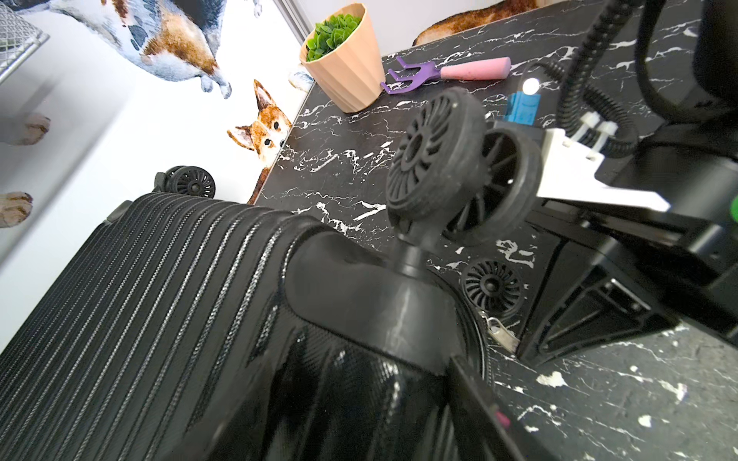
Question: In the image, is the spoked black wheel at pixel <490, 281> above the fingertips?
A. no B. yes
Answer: B

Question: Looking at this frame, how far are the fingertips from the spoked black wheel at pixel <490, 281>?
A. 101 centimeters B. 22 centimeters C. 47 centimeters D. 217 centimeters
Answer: B

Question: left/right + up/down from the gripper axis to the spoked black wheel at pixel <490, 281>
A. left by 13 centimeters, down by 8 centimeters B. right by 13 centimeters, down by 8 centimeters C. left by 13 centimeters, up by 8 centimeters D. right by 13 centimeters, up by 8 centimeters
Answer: B

